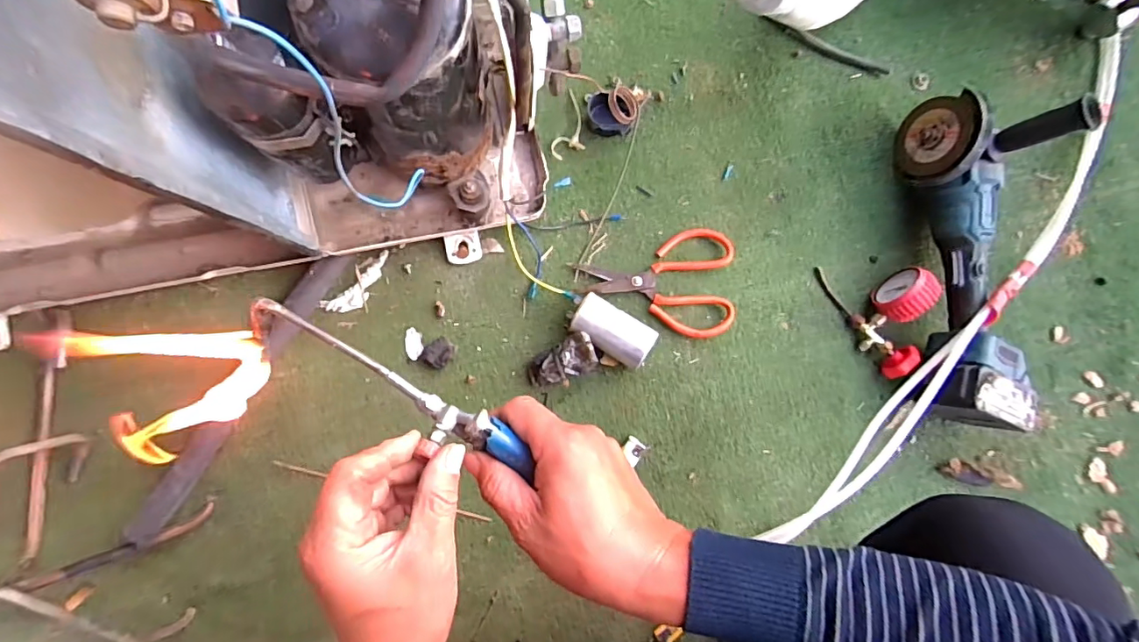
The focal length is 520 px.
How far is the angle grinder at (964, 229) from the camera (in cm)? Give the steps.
Endpoints: (1090, 94), (1017, 432)
Actual size ≈ 38.2 cm
Size in the image = √((1090 − 1017)² + (432 − 94)²) = 346 px
Distance = focal length × actual size / size in the image = 520 × 38.2 / 346 = 57.4 cm
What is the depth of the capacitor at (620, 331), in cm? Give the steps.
Endpoints: (577, 309), (649, 353)
Actual size ≈ 9.6 cm
Size in the image = √((649 − 577)² + (353 − 309)²) = 84 px
Distance = focal length × actual size / size in the image = 520 × 9.6 / 84 = 59.4 cm
